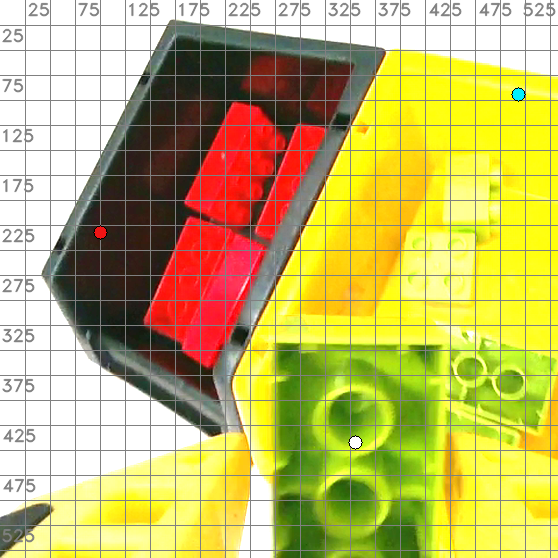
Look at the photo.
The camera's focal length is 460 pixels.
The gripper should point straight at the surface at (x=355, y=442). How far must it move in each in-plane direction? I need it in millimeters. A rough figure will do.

Right by 1 mm, up by 12 mm.

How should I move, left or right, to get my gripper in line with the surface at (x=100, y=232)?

Left.

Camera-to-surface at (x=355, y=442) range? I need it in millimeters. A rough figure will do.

81 mm.

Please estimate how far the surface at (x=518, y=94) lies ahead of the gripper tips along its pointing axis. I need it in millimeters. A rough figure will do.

98 mm.

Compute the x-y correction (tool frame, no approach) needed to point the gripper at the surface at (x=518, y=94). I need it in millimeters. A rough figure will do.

Right by 59 mm, up by 63 mm.

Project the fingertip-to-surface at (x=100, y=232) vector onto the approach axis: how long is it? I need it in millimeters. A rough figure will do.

141 mm.

